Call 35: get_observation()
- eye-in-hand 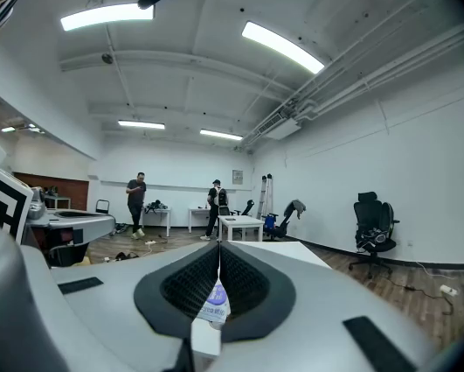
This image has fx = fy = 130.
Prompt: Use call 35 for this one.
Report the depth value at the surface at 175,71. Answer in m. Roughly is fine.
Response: Roughly 1.7 meters.

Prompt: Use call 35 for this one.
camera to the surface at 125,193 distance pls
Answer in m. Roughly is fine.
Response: Roughly 3.4 meters.

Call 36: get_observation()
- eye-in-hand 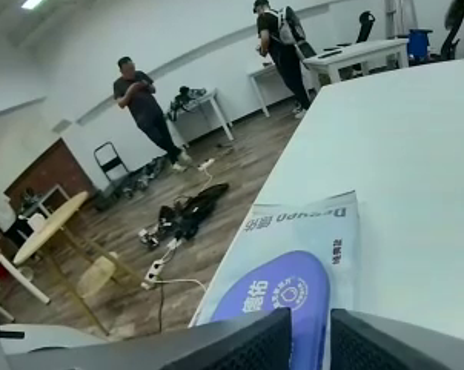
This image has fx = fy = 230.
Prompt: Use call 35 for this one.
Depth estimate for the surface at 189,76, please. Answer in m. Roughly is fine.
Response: Roughly 2.0 meters.

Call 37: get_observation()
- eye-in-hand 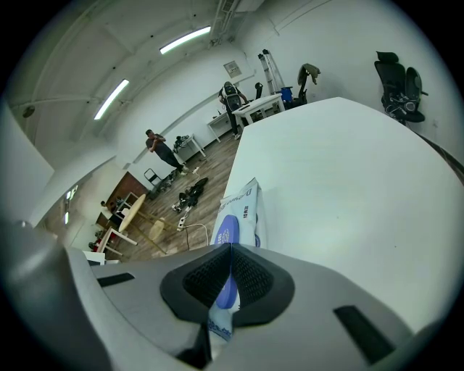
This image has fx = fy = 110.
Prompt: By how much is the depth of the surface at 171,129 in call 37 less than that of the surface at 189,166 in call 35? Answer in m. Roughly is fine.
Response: 1.2 meters.

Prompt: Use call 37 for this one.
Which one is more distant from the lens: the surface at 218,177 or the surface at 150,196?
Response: The surface at 150,196.

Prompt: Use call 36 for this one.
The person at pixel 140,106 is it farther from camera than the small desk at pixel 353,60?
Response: Yes.

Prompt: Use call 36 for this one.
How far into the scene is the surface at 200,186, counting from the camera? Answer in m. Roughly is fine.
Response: Roughly 2.5 meters.

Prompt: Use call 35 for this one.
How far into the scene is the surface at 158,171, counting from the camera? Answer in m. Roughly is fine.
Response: Roughly 3.9 meters.

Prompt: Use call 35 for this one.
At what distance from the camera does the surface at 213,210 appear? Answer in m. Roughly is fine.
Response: Roughly 3.4 meters.

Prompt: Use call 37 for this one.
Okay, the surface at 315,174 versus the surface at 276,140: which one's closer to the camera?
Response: The surface at 315,174.

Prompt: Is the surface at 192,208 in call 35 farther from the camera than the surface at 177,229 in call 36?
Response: Yes.

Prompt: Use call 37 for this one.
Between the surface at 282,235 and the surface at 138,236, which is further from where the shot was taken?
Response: The surface at 138,236.

